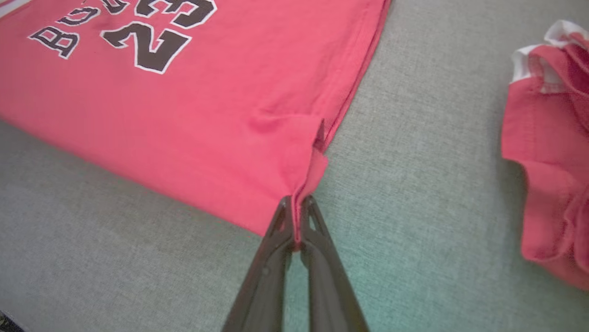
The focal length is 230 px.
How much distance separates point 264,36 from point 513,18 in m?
0.218

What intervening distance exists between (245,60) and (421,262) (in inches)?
7.20

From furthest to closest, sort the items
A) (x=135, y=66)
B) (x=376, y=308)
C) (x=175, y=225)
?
1. (x=135, y=66)
2. (x=175, y=225)
3. (x=376, y=308)

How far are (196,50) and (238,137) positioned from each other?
0.305 feet

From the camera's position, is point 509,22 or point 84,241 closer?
point 84,241

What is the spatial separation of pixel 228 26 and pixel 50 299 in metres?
0.246

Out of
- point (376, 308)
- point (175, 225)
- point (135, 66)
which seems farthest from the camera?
point (135, 66)

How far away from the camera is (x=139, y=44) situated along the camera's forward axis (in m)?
0.185

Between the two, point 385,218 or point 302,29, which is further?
point 302,29

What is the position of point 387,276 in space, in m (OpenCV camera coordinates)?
(0.052, 0.052, 0.128)

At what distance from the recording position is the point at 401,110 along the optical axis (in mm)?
154

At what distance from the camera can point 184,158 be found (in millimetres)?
148

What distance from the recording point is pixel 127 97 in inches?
6.53

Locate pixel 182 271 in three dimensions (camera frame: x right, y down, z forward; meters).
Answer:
(-0.070, 0.054, 0.140)

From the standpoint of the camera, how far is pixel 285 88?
0.158 metres

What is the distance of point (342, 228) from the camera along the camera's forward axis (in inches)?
5.36

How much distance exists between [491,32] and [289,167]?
0.687 ft

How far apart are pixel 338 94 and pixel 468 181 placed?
10.0 cm

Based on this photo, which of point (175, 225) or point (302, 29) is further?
point (302, 29)

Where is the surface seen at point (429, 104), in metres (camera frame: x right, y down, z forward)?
(0.093, -0.055, 0.155)

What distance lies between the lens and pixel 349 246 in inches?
5.24

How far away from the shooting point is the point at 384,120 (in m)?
0.153

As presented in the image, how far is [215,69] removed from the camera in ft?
0.560
